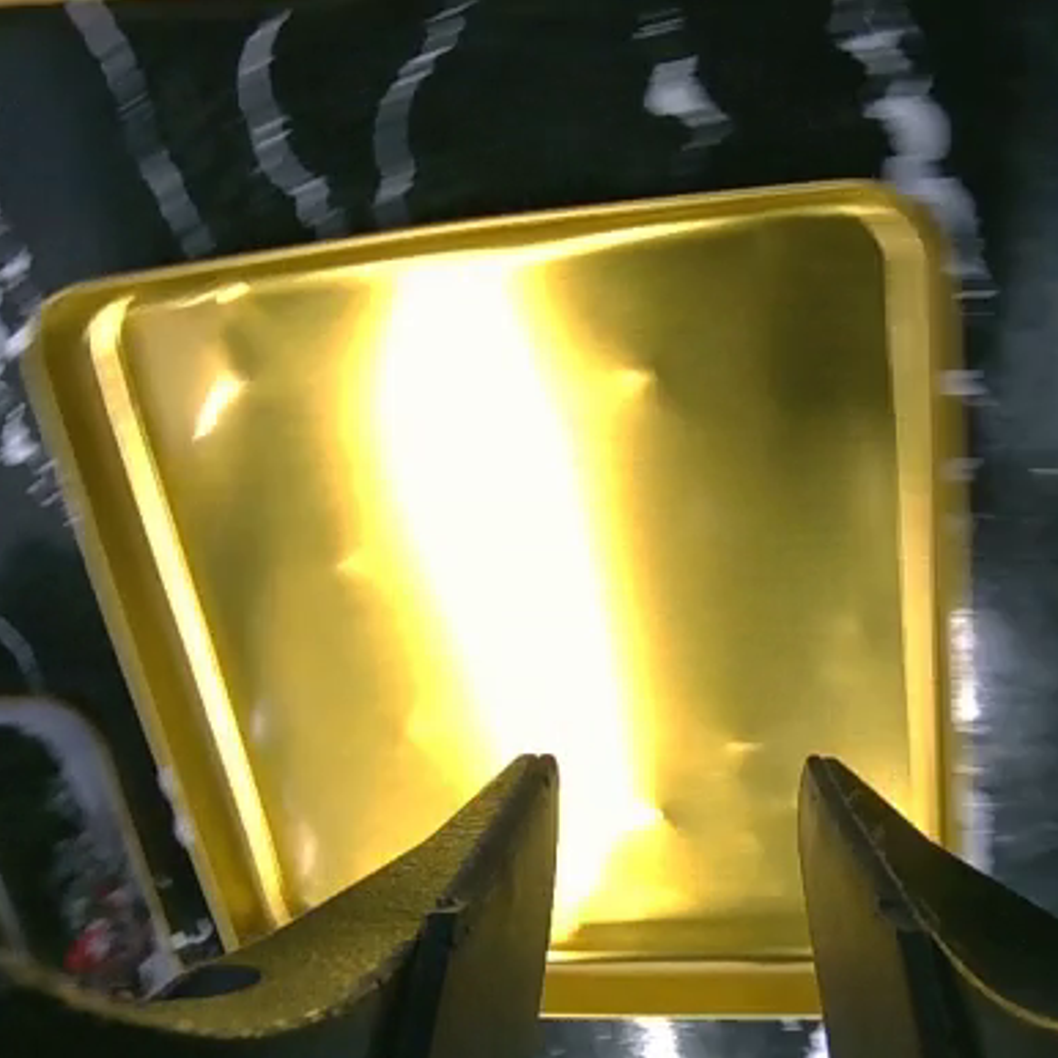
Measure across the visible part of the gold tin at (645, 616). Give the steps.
Real size ≈ 17.8 cm
Endpoints: (129, 673), (957, 582)
Apparent size = sqrt((957 - 129)^2 + (673 - 582)^2) = 833 px
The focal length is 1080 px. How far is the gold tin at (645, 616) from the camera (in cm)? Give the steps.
Depth = focal length * real size / apparent size = 1080 * 17.8 / 833 = 23.1 cm
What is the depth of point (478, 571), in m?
0.229
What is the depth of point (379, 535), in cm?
22.9
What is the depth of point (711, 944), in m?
0.258
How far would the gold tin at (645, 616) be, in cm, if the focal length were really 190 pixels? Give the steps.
Depth = focal length * real size / apparent size = 190 * 17.8 / 833 = 4.1 cm
